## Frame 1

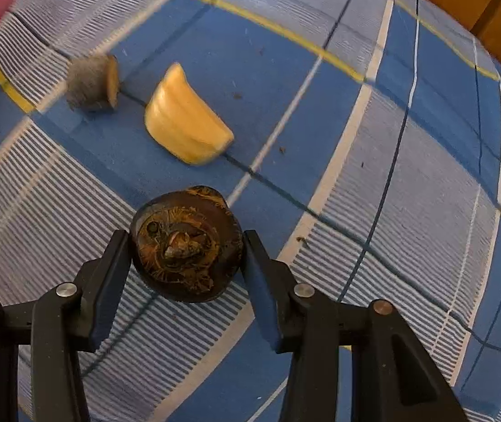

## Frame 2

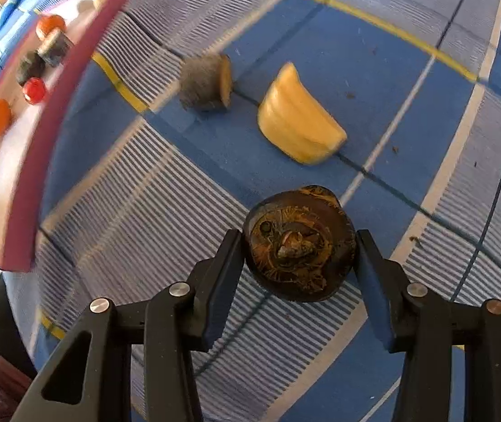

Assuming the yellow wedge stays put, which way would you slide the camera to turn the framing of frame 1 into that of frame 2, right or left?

left

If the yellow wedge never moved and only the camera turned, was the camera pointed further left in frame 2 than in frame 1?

yes

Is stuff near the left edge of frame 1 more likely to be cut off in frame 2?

no

